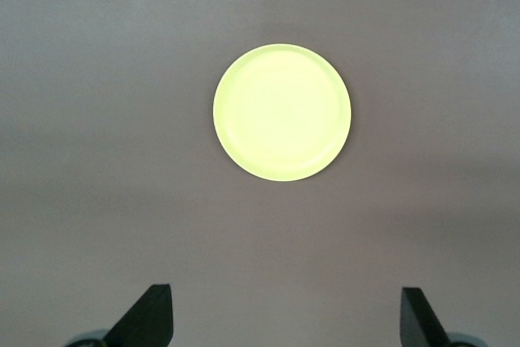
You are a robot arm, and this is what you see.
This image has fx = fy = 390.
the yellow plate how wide 18.4 cm
